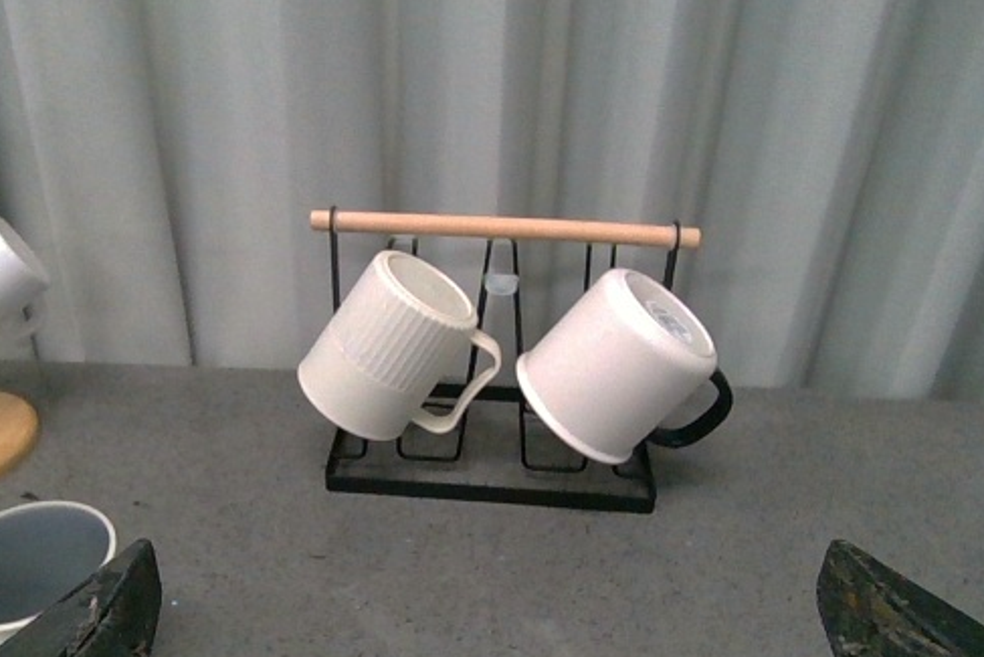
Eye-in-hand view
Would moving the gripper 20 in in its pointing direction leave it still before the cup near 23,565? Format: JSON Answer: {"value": false}
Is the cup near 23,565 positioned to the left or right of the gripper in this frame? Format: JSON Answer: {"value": "left"}
